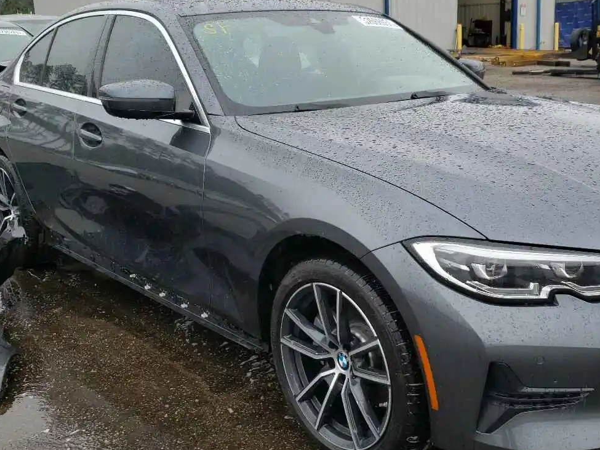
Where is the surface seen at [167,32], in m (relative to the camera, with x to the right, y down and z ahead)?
(-0.59, -0.86, 3.40)

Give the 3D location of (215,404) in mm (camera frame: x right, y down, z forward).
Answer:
(-338, 727, 3132)

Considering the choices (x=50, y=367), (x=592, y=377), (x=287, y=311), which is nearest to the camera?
(x=592, y=377)

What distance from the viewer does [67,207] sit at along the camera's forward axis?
4.03 metres

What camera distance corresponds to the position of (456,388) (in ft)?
7.06

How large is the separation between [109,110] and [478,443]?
1936mm

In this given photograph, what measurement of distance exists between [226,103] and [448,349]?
1.45 meters

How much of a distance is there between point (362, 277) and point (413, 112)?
101cm

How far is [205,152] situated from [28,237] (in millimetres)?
2062

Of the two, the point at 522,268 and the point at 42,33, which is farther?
the point at 42,33

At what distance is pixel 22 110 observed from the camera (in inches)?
175

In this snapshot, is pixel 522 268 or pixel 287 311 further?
pixel 287 311

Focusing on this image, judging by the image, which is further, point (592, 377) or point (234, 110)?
point (234, 110)

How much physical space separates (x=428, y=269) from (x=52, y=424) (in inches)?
69.2

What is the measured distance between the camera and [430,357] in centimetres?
218

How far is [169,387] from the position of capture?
3.31m

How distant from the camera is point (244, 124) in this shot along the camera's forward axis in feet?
9.64

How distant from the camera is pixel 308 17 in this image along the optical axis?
12.2ft

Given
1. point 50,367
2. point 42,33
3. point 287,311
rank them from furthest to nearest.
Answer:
point 42,33, point 50,367, point 287,311

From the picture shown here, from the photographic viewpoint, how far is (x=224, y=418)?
302 centimetres

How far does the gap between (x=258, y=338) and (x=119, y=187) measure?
104 centimetres

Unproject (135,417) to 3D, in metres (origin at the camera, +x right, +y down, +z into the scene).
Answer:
(-0.65, 0.76, 3.09)

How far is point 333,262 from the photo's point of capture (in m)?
2.47
